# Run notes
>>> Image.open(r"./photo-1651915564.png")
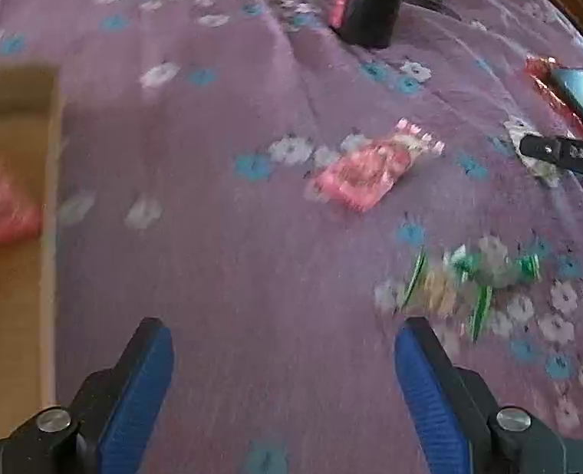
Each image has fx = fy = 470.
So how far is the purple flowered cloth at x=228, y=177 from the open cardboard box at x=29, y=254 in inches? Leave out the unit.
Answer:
4.8
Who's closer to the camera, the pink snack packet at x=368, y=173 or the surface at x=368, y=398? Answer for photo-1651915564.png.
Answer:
surface at x=368, y=398
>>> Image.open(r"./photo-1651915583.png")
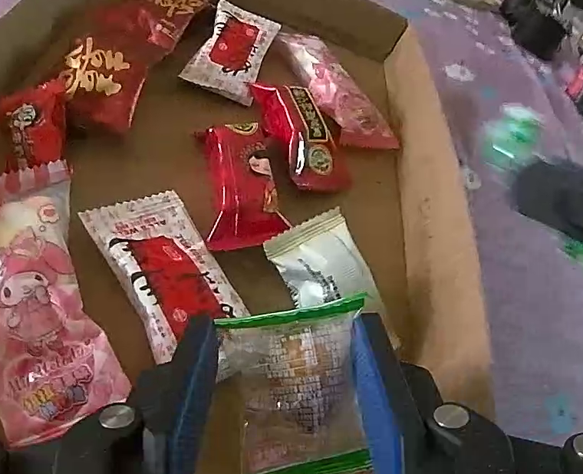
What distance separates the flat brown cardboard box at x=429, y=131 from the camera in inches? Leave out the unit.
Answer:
9.0
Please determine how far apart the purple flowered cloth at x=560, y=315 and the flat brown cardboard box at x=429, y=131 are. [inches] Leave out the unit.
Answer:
4.9
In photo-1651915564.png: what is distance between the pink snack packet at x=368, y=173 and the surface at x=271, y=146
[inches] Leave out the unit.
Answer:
2.5
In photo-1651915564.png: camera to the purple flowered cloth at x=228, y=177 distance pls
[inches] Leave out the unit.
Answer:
10.9
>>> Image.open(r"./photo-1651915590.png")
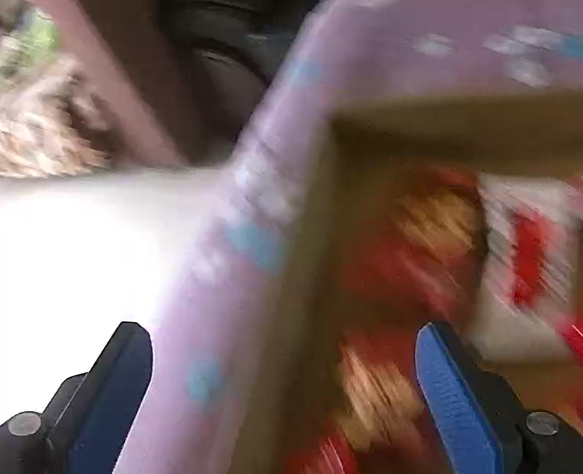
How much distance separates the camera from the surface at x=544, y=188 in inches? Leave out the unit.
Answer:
7.1
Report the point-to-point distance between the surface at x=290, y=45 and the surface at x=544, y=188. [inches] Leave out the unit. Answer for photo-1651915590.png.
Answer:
40.4
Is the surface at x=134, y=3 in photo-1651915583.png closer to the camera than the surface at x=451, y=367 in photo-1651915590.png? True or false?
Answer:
False.
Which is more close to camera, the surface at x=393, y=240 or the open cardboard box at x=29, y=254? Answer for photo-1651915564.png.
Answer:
open cardboard box at x=29, y=254
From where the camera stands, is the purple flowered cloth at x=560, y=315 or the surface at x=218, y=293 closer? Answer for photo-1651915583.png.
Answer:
surface at x=218, y=293
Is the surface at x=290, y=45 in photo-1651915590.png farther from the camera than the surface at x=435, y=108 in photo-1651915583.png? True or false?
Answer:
True.
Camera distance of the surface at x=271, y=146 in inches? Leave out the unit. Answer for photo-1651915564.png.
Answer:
11.8
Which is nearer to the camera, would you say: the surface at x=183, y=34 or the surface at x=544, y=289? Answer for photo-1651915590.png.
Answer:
surface at x=544, y=289
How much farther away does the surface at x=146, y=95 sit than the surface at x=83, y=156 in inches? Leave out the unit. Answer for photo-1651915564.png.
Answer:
1.6
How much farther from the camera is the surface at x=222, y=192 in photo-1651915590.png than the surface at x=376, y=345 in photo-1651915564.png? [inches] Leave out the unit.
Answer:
1.5
